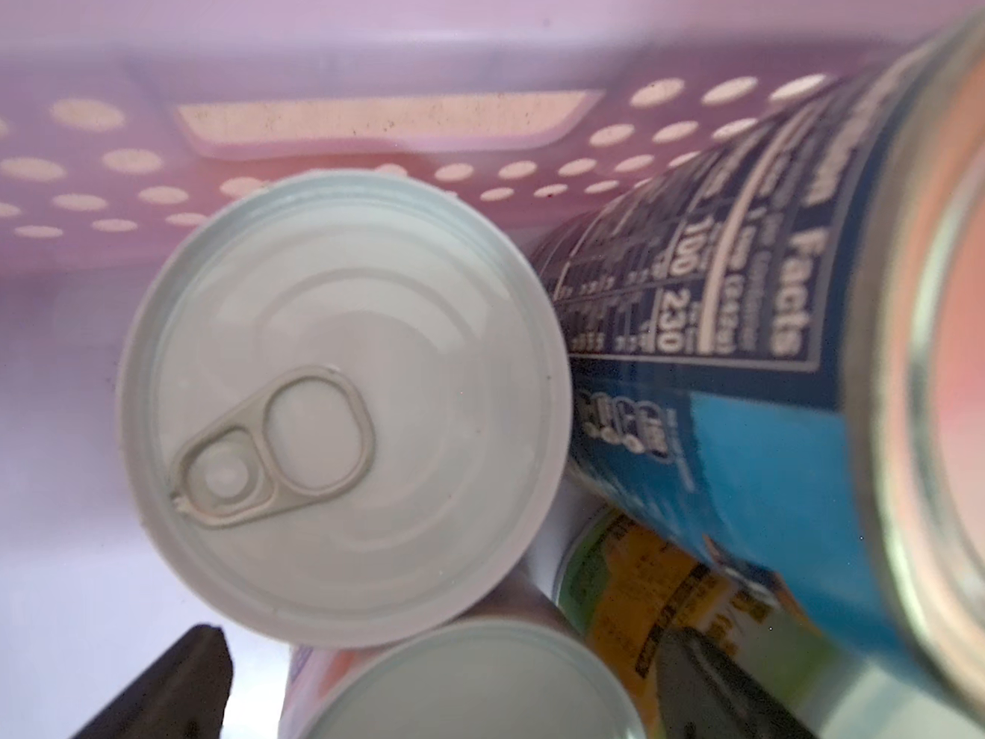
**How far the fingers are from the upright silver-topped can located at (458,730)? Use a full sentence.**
The gap from the gripper tips to the upright silver-topped can located at (458,730) is around 12 mm.

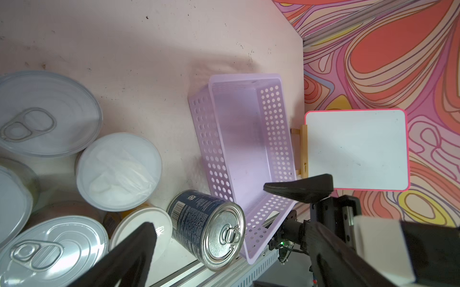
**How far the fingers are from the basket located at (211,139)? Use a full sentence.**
The gap from the gripper tips to the basket located at (211,139) is around 202 mm.

